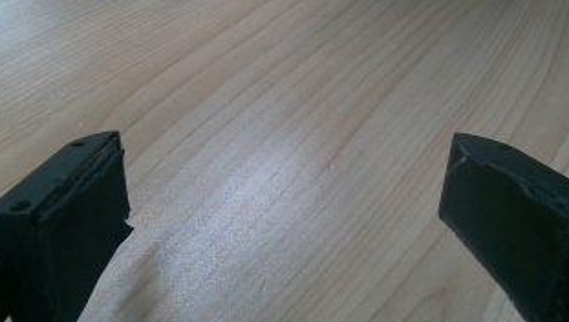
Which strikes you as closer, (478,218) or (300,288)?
(478,218)

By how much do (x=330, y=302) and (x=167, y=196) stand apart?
6.3 cm

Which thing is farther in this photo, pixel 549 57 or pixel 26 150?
pixel 549 57

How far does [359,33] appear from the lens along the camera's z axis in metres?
0.189

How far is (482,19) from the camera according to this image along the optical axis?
0.683 feet

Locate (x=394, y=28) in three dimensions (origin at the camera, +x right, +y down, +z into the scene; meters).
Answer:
(0.053, -0.064, 0.195)

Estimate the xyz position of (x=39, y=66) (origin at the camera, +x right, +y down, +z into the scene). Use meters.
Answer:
(-0.099, -0.038, 0.153)

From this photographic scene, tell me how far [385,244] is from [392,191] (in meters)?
0.021

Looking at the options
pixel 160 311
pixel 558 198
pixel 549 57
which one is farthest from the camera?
pixel 549 57

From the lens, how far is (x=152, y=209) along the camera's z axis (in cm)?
12.9

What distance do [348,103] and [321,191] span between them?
0.044 meters

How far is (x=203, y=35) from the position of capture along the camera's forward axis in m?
0.175

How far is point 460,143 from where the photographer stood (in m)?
0.093

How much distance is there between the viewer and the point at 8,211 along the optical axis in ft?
0.206

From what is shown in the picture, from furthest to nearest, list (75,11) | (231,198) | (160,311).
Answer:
(75,11), (231,198), (160,311)

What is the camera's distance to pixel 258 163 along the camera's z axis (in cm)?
14.4

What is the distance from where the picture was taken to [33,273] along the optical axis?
0.065 m

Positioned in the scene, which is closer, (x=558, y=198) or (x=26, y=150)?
(x=558, y=198)

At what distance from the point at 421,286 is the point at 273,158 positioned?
0.065 m

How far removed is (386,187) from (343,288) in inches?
1.63

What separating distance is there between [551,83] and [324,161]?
0.396ft

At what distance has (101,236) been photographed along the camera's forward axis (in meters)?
0.086

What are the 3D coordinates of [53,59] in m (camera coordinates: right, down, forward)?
(-0.094, -0.042, 0.156)
